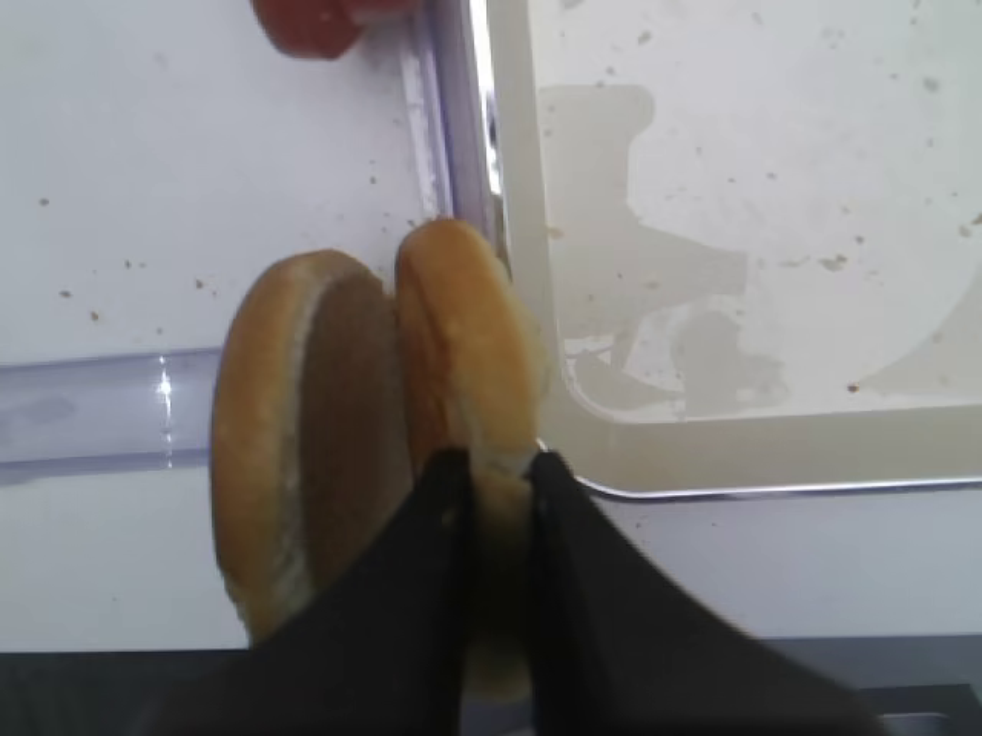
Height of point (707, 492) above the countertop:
1.0 inches
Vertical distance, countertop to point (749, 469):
0.7 inches
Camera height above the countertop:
7.6 inches
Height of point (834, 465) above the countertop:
0.7 inches
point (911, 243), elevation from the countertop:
0.0 inches
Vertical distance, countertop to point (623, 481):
0.9 inches
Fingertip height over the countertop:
3.4 inches
